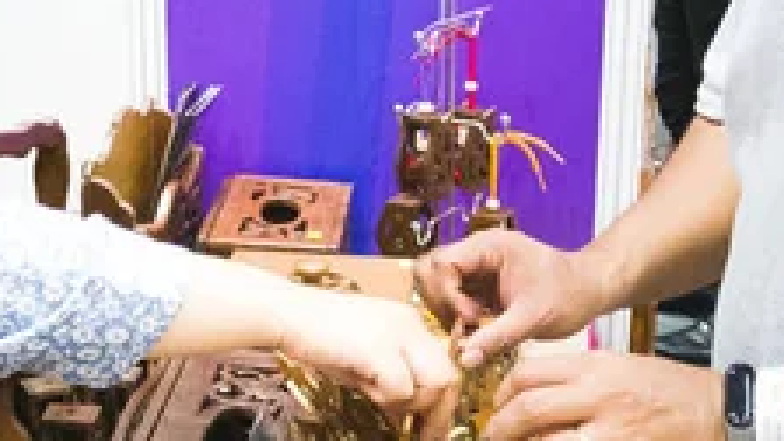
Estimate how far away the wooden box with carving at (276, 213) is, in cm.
210.7
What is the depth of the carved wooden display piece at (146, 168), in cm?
188.6
